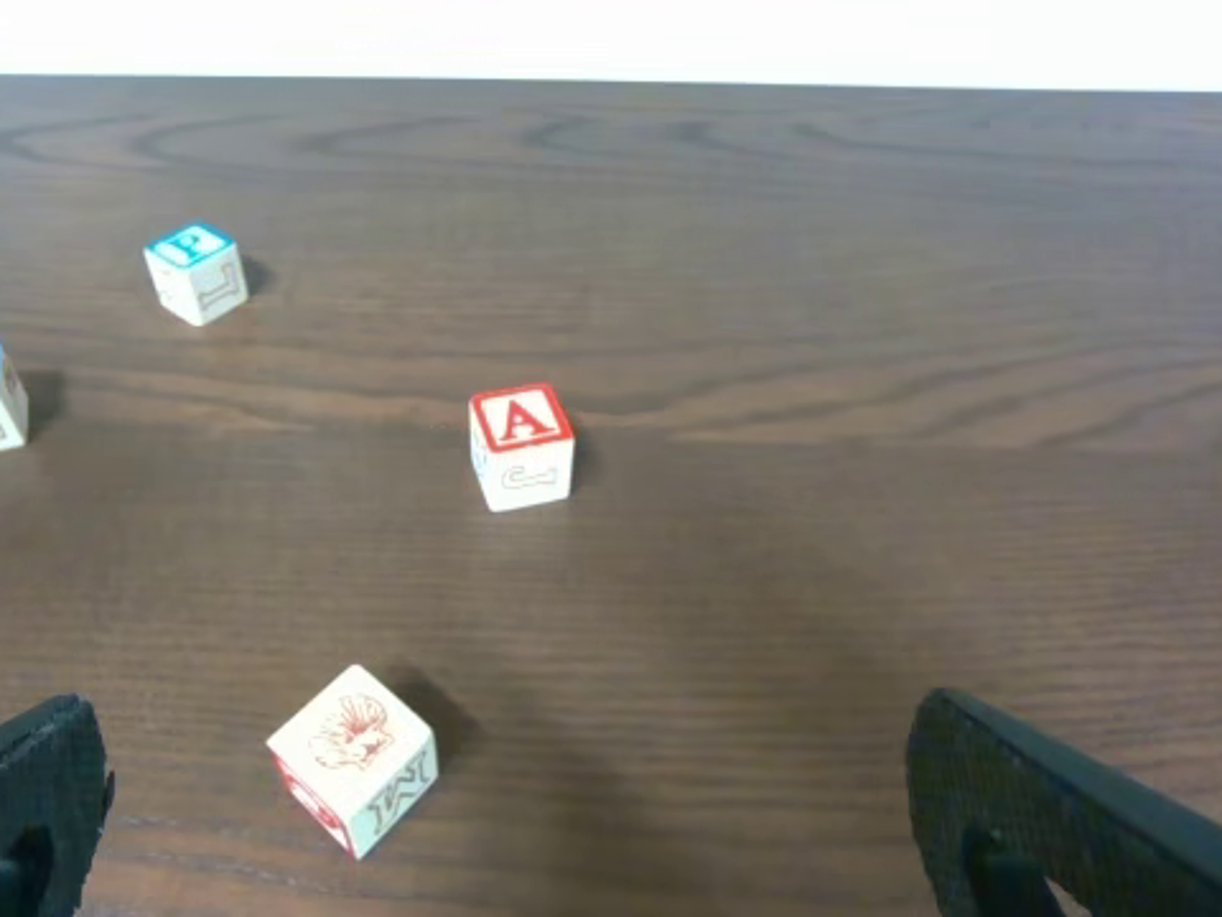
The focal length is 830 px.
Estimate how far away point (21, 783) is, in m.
0.083
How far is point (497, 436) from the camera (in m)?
0.279
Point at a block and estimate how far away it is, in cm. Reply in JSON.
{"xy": [357, 762], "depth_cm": 20.1}
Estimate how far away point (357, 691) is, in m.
0.213
